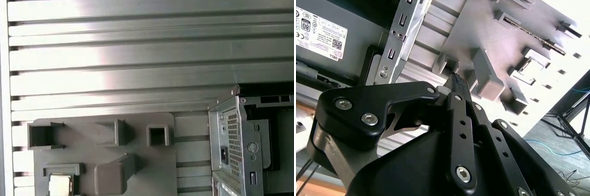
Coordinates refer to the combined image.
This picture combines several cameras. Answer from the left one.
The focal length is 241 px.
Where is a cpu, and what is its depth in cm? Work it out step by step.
Location: (60, 186)
Edge pixels: (48, 186), (73, 186)
Size in pixels = 73 - 48 = 25 px
True size ≈ 3.5 cm
Distance from the camera = focal length * true size / size in pixels = 241 * 3.5 / 25 = 33.7 cm
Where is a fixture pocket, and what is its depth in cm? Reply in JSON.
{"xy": [60, 167], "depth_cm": 35.8}
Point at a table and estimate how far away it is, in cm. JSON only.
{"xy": [161, 39], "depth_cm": 38.5}
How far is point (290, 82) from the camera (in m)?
0.213
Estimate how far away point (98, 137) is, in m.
0.371
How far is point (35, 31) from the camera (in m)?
0.382
